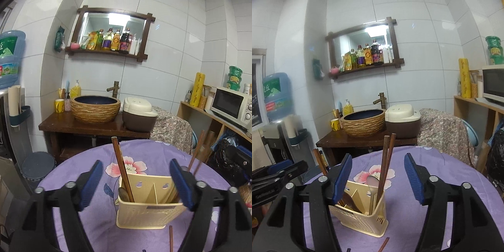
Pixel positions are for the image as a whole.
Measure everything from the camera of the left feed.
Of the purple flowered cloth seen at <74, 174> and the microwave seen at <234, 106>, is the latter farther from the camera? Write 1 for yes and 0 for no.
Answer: 1
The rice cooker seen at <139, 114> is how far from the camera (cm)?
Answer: 70.4 centimetres
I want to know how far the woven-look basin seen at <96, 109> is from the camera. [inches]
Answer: 28.3 inches
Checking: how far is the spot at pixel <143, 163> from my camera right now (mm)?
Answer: 477 millimetres
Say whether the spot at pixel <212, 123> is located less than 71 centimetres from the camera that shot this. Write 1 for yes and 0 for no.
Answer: 0
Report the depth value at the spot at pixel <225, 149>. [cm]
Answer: 57.9 centimetres
